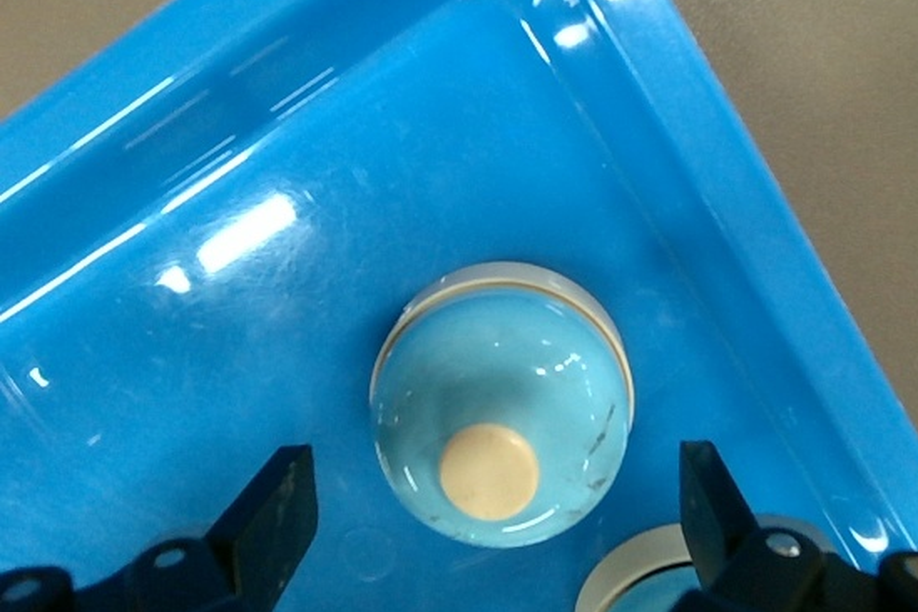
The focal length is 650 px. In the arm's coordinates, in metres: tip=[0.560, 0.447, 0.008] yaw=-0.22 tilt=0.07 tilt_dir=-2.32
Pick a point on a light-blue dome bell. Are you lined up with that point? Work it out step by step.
Light-blue dome bell: pixel (502, 403)
Going straight down, the gripper lands at: (496, 457)
Gap right in the image ≈ 0.004 m
Gap up in the image ≈ 0.028 m
Image right, in the arm's axes = (cos(yaw), sin(yaw)) = (cos(-0.22), sin(-0.22)) = (0.976, -0.218)
Image up, in the arm's axes = (-sin(yaw), cos(yaw)) = (0.218, 0.976)
Move = gap right · image right + gap up · image up = 0.004 · (0.976, -0.218) + 0.028 · (0.218, 0.976) = (0.010, 0.026) m
New position = tip + move = (0.560, 0.447) + (0.010, 0.026) = (0.570, 0.473) m
Distance to move = √(0.010² + 0.026²) = 0.028 m
Lined up (within 0.02 m)? 0.028 ≥ 0.02, so no
